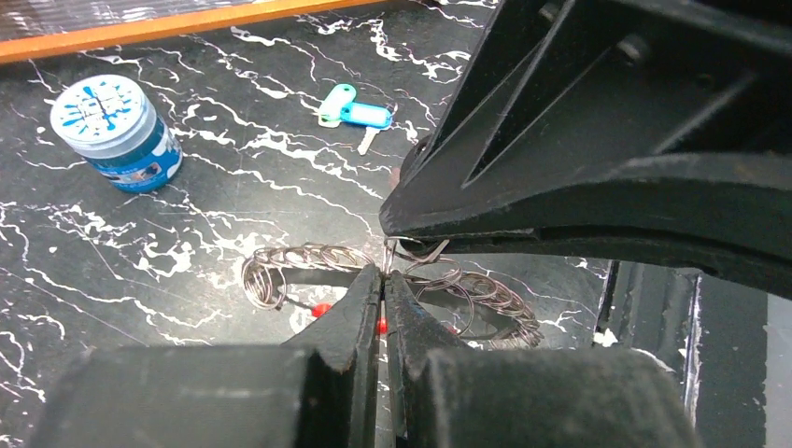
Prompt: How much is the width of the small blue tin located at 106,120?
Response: 6.3 centimetres

